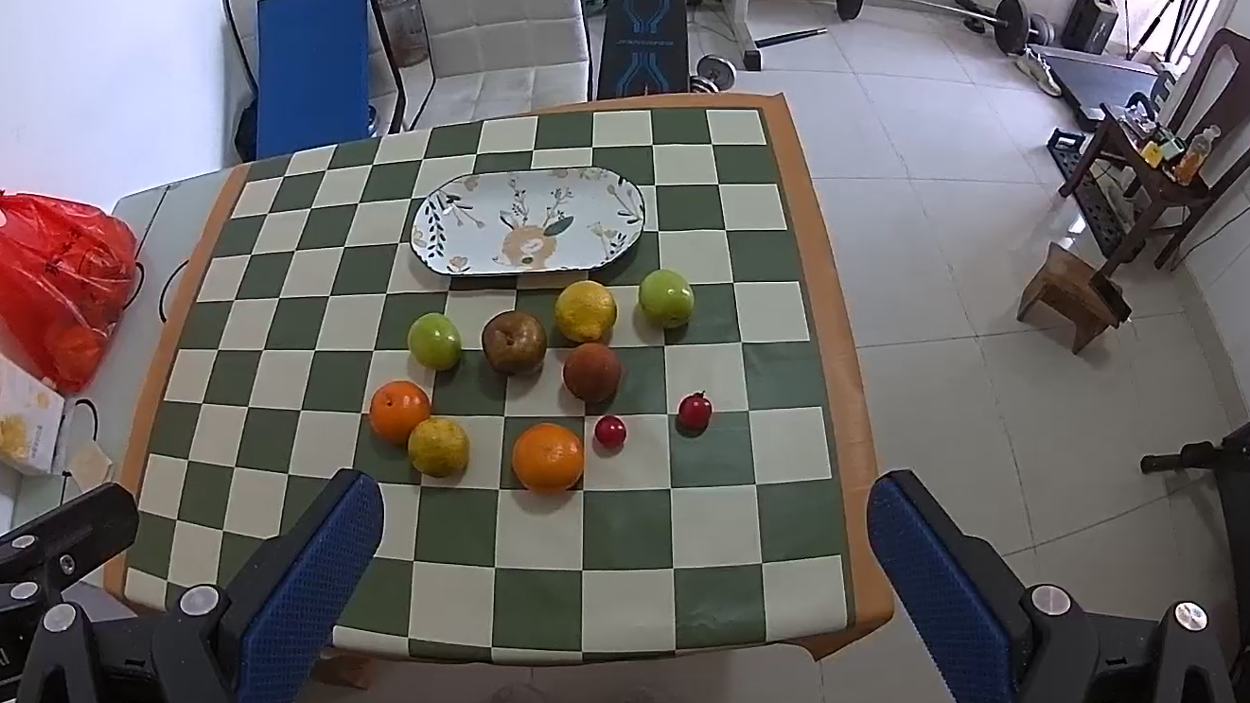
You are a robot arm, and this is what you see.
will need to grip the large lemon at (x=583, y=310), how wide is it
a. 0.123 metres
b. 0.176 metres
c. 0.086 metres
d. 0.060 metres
d. 0.060 metres
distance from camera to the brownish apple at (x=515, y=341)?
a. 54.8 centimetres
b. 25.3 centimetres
a. 54.8 centimetres
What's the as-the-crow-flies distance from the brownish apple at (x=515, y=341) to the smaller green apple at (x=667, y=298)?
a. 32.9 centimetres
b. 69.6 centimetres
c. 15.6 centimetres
c. 15.6 centimetres
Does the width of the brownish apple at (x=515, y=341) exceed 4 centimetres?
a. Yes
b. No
a. Yes
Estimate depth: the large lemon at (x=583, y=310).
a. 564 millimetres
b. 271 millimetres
a. 564 millimetres
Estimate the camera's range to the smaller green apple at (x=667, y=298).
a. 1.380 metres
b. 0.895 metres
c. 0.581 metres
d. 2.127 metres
c. 0.581 metres
